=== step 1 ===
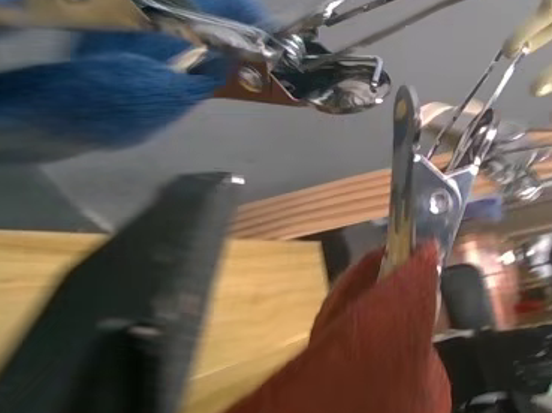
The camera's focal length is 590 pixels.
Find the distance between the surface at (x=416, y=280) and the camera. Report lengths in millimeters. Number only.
104
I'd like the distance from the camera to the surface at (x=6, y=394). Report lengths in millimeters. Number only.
54
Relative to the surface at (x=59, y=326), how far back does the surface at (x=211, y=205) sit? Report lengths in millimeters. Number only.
22
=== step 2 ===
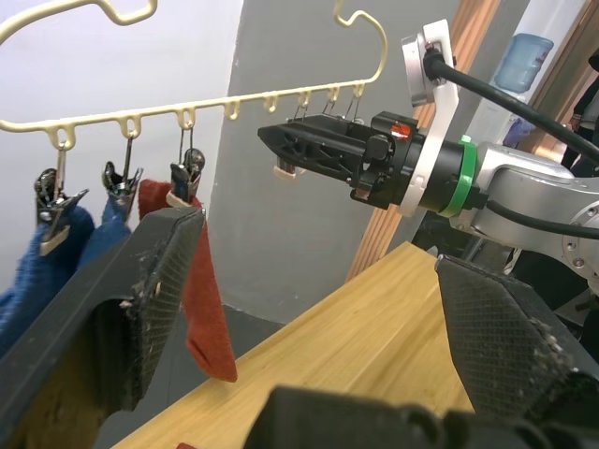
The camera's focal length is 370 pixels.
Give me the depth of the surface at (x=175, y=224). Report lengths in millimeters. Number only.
80
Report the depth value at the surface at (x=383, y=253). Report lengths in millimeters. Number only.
691
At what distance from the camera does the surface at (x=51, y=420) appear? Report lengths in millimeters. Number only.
52
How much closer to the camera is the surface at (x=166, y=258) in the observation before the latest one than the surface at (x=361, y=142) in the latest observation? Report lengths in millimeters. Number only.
159
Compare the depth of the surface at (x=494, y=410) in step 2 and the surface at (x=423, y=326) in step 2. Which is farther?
surface at (x=423, y=326) in step 2
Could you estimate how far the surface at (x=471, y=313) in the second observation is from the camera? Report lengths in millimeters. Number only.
87
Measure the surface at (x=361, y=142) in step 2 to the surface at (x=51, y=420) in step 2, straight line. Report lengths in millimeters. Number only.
209
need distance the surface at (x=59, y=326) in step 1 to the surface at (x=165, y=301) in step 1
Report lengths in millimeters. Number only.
10
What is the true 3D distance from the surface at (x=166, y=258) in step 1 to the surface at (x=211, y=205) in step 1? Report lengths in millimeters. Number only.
14
